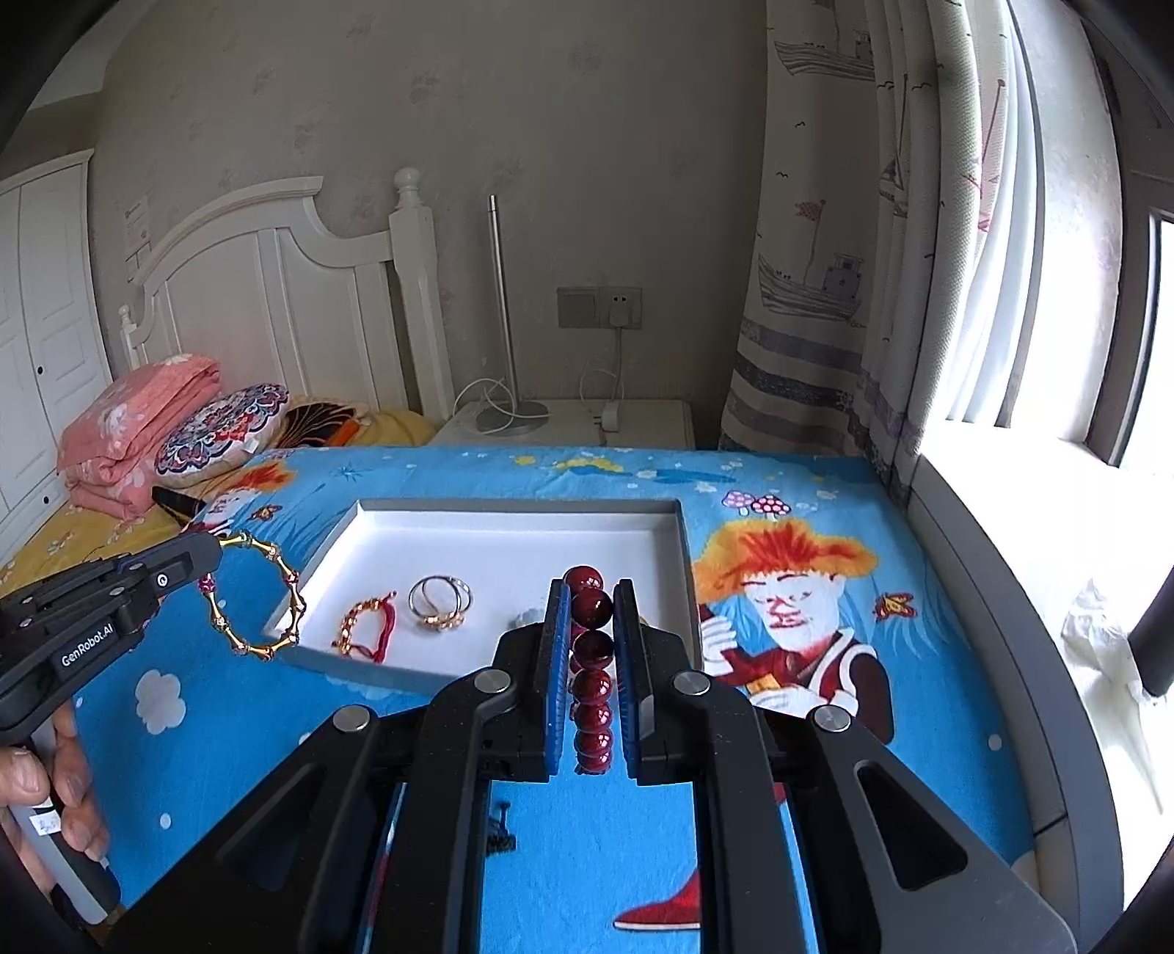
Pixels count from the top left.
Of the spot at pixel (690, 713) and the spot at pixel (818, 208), the spot at pixel (690, 713) is lower.
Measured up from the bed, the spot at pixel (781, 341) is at 77 mm.
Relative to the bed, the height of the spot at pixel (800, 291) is 152 mm.
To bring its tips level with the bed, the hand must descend 139 mm.
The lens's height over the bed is 242 mm.
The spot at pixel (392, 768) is 174 mm above the bed.
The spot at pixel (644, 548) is 0 mm above the bed.
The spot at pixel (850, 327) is 113 mm above the bed.
